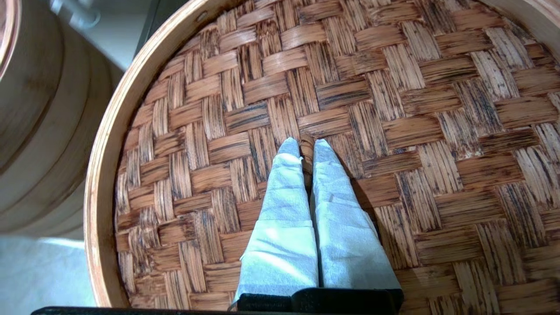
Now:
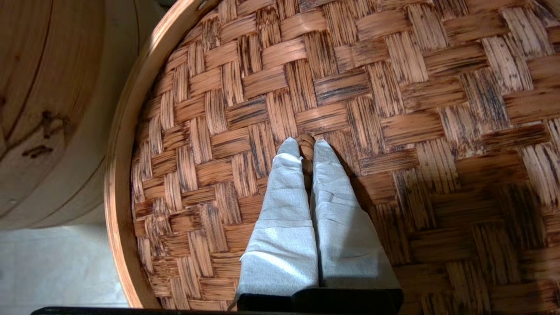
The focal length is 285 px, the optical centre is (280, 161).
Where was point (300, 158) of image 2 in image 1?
moved
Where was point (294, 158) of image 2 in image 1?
moved
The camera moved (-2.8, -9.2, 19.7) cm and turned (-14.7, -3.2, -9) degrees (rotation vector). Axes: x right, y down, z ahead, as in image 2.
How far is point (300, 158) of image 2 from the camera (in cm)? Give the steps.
Same point in image 1: it moved, so can't triangulate
Estimated depth ≈ 11.4 cm
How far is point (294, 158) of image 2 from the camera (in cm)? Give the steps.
Same point in image 1: it moved, so can't triangulate
Estimated depth ≈ 11.3 cm
